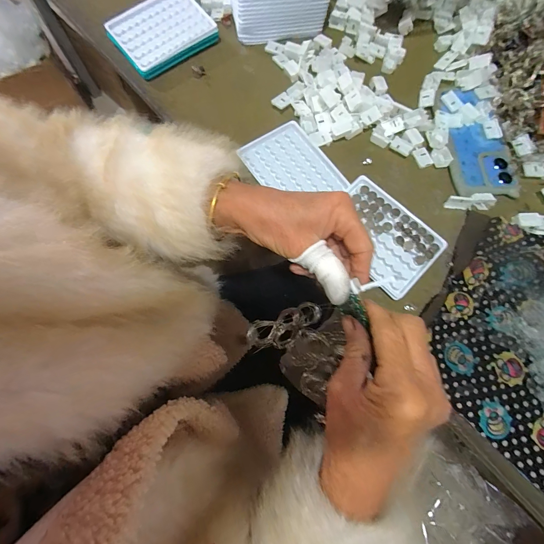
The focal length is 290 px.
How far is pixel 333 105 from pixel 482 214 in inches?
9.19

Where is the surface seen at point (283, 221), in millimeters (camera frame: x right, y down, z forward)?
(9, -39, 226)

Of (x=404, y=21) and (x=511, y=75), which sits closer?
(x=511, y=75)

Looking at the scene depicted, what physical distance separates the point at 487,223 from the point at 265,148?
0.961 ft

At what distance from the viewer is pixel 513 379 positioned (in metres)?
0.306

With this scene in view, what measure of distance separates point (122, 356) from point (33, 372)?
50mm

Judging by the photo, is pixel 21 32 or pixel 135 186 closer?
pixel 135 186

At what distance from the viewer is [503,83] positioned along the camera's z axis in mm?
401

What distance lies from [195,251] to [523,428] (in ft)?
1.203

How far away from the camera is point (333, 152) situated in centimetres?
39.4

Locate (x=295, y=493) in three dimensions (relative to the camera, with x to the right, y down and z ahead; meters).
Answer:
(0.016, 0.150, 0.199)

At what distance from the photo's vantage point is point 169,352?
0.737 ft

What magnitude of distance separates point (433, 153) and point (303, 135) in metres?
0.175

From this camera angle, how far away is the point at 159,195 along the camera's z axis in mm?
235

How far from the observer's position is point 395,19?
1.569 ft

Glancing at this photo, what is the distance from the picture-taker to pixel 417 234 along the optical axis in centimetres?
34.1

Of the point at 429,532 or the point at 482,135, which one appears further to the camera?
the point at 429,532

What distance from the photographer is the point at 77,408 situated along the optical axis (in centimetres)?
15.2

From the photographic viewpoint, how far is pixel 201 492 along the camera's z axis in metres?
0.208

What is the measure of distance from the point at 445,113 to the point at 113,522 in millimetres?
522

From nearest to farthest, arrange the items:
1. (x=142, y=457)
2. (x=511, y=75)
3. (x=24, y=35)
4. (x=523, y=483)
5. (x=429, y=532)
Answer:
(x=142, y=457), (x=523, y=483), (x=511, y=75), (x=429, y=532), (x=24, y=35)

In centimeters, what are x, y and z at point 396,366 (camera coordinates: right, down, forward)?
(7.7, 5.9, 18.2)

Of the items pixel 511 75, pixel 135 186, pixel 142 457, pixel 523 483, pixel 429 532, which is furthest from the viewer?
pixel 429 532
